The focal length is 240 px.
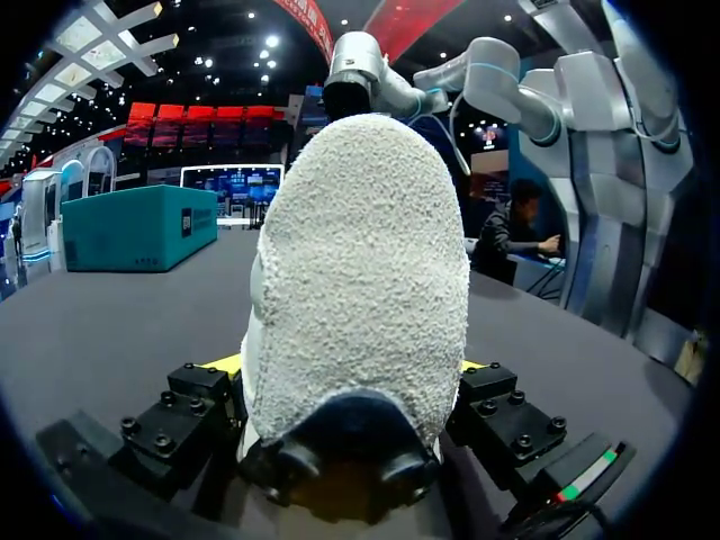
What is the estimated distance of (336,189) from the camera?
5.7 centimetres

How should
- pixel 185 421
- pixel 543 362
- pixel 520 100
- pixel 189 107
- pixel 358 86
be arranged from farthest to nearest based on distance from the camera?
pixel 189 107 > pixel 520 100 > pixel 358 86 > pixel 543 362 > pixel 185 421

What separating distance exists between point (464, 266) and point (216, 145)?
6268 mm

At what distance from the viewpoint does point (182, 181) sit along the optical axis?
14.525 ft

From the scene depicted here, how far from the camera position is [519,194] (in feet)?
3.869

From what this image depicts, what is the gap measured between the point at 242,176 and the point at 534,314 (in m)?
5.840

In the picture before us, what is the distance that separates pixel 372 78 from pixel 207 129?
617.0 cm

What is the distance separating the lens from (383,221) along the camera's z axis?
0.056m

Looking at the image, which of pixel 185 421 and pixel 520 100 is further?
pixel 520 100

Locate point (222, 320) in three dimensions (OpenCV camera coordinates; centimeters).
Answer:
(-12.3, 4.8, 19.8)

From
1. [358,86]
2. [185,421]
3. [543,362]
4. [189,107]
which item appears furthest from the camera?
[189,107]

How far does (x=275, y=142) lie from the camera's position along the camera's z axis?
4.882m

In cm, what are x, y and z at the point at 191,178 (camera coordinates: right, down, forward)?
(-386.9, -219.9, 448.7)

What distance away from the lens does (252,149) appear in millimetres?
4774

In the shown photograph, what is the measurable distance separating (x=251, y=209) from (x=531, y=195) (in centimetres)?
525.8

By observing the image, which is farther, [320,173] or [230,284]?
[230,284]

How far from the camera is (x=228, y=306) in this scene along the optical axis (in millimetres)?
228

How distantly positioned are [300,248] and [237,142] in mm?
6111

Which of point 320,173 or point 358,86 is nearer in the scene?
point 320,173

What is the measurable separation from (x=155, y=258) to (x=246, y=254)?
20.4 cm

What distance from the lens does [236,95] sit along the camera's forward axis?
4.014m

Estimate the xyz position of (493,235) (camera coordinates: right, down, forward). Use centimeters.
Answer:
(86.3, -20.7, 126.7)

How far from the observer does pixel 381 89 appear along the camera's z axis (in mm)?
375
